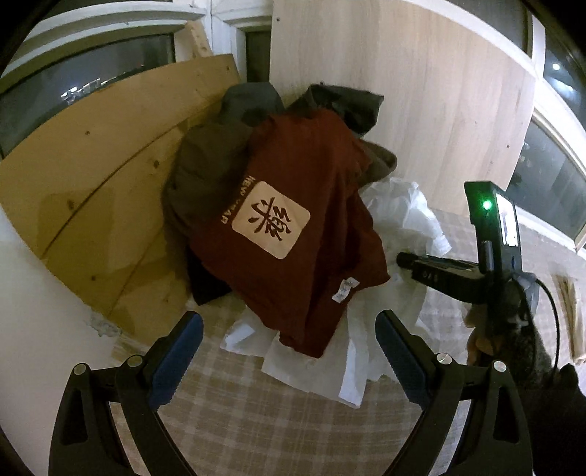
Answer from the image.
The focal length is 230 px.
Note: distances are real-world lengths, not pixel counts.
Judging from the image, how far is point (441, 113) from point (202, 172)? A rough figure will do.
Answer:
400 mm
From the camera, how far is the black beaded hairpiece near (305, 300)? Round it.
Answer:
No black beaded hairpiece in view, so I can't say.
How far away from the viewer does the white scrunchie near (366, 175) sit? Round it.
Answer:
I can't spot any white scrunchie.
